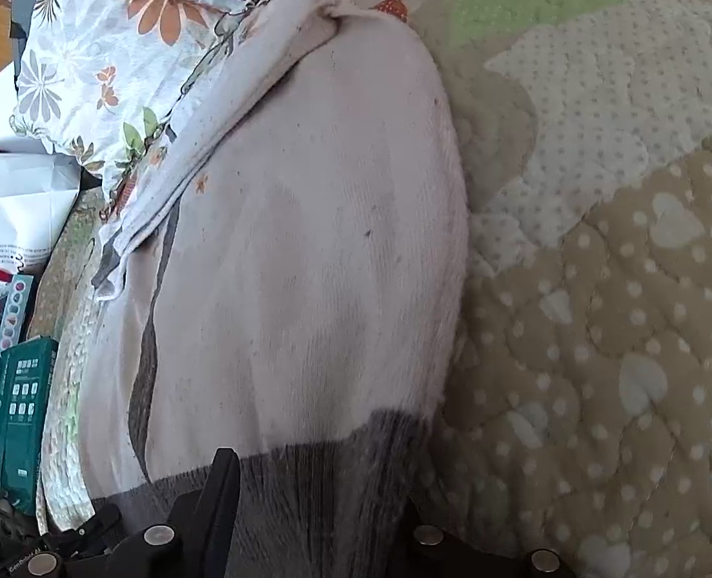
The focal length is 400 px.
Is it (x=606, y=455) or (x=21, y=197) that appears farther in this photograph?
(x=21, y=197)

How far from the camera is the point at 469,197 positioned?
0.364ft

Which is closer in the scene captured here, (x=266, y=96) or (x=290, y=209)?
(x=290, y=209)

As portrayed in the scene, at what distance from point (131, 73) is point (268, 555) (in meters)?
0.643

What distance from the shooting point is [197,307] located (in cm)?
19.3

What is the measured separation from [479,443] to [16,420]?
2.635ft

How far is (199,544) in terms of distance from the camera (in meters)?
0.066

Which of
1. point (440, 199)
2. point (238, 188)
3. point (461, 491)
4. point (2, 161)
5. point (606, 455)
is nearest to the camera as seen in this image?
point (606, 455)

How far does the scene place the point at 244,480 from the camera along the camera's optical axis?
12.5 cm

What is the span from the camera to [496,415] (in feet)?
0.293

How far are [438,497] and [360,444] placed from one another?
0.087 feet

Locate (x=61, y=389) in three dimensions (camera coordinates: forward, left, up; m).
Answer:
(0.477, 0.454, -0.142)

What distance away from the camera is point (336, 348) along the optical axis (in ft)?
0.387

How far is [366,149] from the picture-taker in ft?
0.475

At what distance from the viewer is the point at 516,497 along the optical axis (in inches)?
3.14

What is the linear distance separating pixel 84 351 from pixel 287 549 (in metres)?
0.467

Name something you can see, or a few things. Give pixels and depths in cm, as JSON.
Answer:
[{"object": "floral pillow", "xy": [102, 66], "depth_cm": 46.8}]

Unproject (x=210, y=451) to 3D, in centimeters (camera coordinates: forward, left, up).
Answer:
(14.3, 5.8, -6.6)
